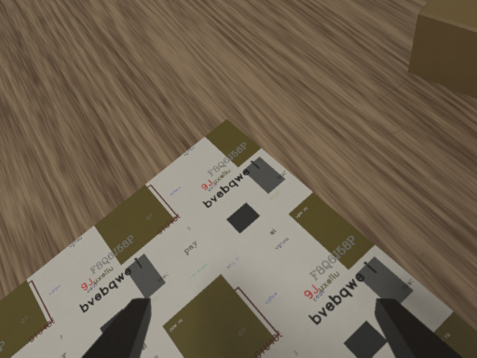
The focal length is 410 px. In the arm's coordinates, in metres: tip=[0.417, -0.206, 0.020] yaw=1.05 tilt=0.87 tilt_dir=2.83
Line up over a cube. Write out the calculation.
Cube: pixel (447, 45)
Going straight down, the gripper lands at: (280, 330)
Gap right in the picture ≈ 0.077 m
Gap up in the picture ≈ 0.103 m
Picture right, in the arm's axes = (cos(yaw), sin(yaw)) = (cos(1.05), sin(1.05)) = (0.498, 0.867)
Picture up, in the arm's axes = (-sin(yaw), cos(yaw)) = (-0.867, 0.498)
Move = gap right × picture right + gap up × picture up = 0.077 × (0.498, 0.867) + 0.103 × (-0.867, 0.498) = (-0.051, 0.118) m
Goal = tip + move = (0.417, -0.206) + (-0.051, 0.118) = (0.366, -0.088) m
Distance to move = √((-0.051)² + 0.118²) = 0.129 m
Already lined up (within 0.02 m)? 0.129 ≥ 0.02, so no
